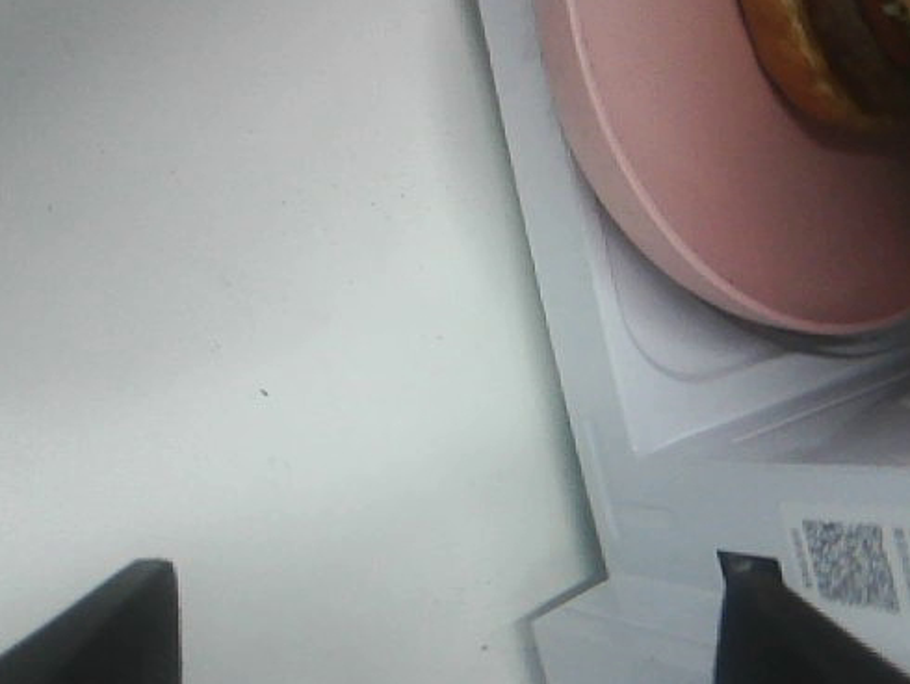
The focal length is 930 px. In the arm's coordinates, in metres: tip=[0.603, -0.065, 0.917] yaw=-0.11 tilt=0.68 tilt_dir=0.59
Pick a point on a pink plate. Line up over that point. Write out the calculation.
Pink plate: pixel (805, 229)
Where the gripper would land: (149, 530)
Gap right in the picture ~ 0.176 m
Gap up in the picture ~ 0.090 m
Picture right, in the arm's axes = (cos(yaw), sin(yaw)) = (cos(-0.11), sin(-0.11)) = (0.994, -0.110)
Picture up, in the arm's axes = (-sin(yaw), cos(yaw)) = (0.110, 0.994)
Move = gap right * picture right + gap up * picture up = 0.176 * (0.994, -0.110) + 0.090 * (0.110, 0.994) = (0.185, 0.070) m
Target = tip + move = (0.603, -0.065) + (0.185, 0.070) = (0.788, 0.005) m
Length of the move = sqrt(0.185**2 + 0.070**2) = 0.198 m
Lined up to begin with (within 0.02 m)? 0.198 >= 0.02, so no
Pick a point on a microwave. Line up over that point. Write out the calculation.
Microwave: pixel (801, 675)
Where the gripper would land: (149, 530)
Gap right in the picture ~ 0.020 m
Gap up in the picture ~ -0.001 m
Picture right, in the arm's axes = (cos(yaw), sin(yaw)) = (cos(-0.11), sin(-0.11)) = (0.994, -0.110)
Picture up, in the arm's axes = (-sin(yaw), cos(yaw)) = (0.110, 0.994)
Move = gap right * picture right + gap up * picture up = 0.020 * (0.994, -0.110) + (-0.001) * (0.110, 0.994) = (0.020, -0.003) m
Target = tip + move = (0.603, -0.065) + (0.020, -0.003) = (0.623, -0.068) m
Length of the move = sqrt(0.020**2 + (-0.003)**2) = 0.02022 m
Lined up to begin with (within 0.02 m)? 0.02022 >= 0.02, so no
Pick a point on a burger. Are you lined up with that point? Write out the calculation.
Burger: pixel (866, 52)
Where the gripper would land: (149, 530)
Gap right in the picture ~ 0.174 m
Gap up in the picture ~ 0.136 m
Picture right, in the arm's axes = (cos(yaw), sin(yaw)) = (cos(-0.11), sin(-0.11)) = (0.994, -0.110)
Picture up, in the arm's axes = (-sin(yaw), cos(yaw)) = (0.110, 0.994)
Move = gap right * picture right + gap up * picture up = 0.174 * (0.994, -0.110) + 0.136 * (0.110, 0.994) = (0.188, 0.116) m
Target = tip + move = (0.603, -0.065) + (0.188, 0.116) = (0.791, 0.051) m
Length of the move = sqrt(0.188**2 + 0.116**2) = 0.221 m
Lined up (within 0.02 m)? 0.221 >= 0.02, so no
